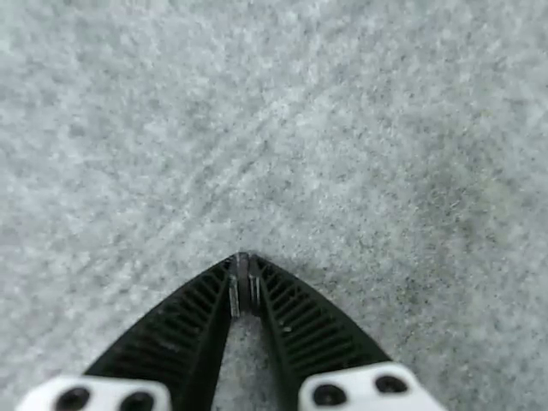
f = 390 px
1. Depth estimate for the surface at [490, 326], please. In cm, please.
12.8 cm.
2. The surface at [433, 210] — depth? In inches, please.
4.9 in.
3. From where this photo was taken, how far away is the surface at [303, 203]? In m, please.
0.120 m.
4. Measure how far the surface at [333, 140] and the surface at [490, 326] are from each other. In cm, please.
8.0 cm.
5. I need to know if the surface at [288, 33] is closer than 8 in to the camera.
Yes.
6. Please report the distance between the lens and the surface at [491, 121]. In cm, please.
12.2 cm.
